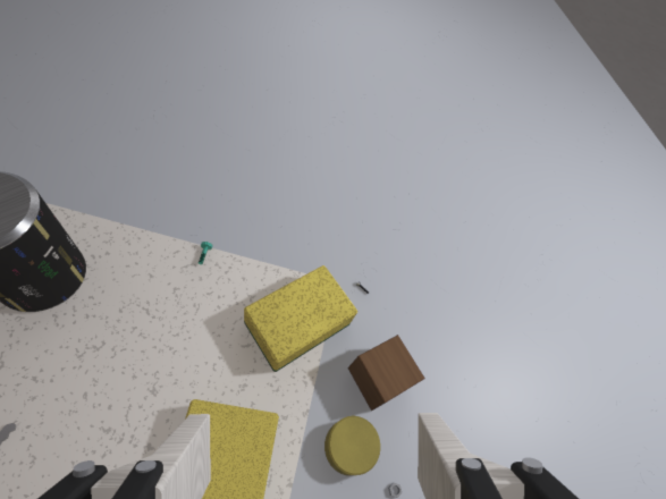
[request] depth from camera for the sponge at x=236, y=459
A. 17.6 cm
B. 30.1 cm
[reply] B
[request] How far off is the bolt at x=205, y=248 from whoever took this picture?
A. 40.6 cm
B. 67.7 cm
C. 24.3 cm
[reply] A
[request] If I drew a straight line from the can at x=18, y=244 to the sponge at x=236, y=459, how long would it be?
A. 4.6 cm
B. 10.1 cm
C. 48.9 cm
D. 22.3 cm
[reply] D
[request] Estimate the distance from the camera to the cube at x=385, y=372.
A. 34.0 cm
B. 8.2 cm
C. 16.7 cm
[reply] A
[request] The nut at x=398, y=488 or the can at x=18, y=244: which one is farther away from the camera?
A. the nut
B. the can
[reply] A
[request] The cylinder at x=352, y=446 closer than the point at x=650, y=404?
A. No
B. Yes
[reply] B
